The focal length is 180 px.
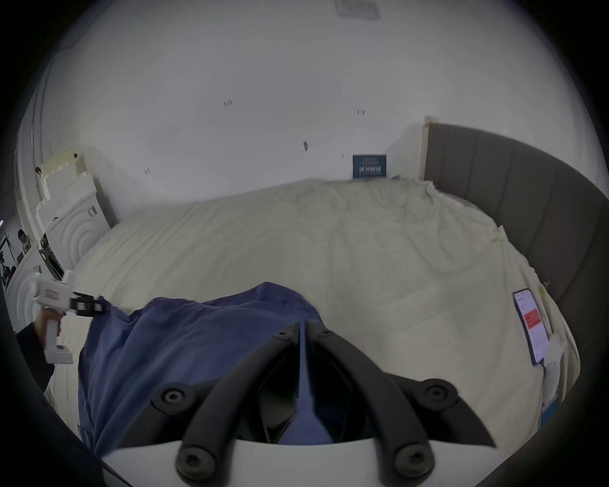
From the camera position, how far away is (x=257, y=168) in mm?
822

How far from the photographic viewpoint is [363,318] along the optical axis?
9.73 inches

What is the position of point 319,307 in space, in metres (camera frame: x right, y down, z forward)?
(0.023, 0.101, 0.274)

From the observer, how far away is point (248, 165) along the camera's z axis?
80.9 cm

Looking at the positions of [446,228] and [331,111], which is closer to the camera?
[446,228]

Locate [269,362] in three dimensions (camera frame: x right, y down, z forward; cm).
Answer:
(-1.5, 4.9, 6.4)

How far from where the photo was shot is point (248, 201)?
2.270 ft

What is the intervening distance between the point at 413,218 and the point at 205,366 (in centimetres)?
57.0

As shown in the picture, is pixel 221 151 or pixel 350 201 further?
pixel 221 151

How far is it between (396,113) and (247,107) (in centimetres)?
69.7

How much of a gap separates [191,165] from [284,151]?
1.700 ft

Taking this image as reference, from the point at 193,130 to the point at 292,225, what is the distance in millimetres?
776

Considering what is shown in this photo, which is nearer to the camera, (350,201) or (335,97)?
(350,201)

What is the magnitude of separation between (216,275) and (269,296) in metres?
0.16

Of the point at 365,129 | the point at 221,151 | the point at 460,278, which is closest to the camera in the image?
the point at 460,278

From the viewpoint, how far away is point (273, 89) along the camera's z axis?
0.60 metres

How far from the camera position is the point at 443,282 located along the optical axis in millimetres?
263

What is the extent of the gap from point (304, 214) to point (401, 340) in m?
0.42

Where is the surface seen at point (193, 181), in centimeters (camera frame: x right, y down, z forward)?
(-62.1, -34.6, 84.4)

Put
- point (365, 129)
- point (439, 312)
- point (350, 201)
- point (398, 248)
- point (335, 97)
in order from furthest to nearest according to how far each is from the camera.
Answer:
point (365, 129)
point (335, 97)
point (350, 201)
point (398, 248)
point (439, 312)

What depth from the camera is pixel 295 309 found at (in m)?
0.26

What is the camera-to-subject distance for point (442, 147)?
524 millimetres

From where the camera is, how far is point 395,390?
0.141 ft
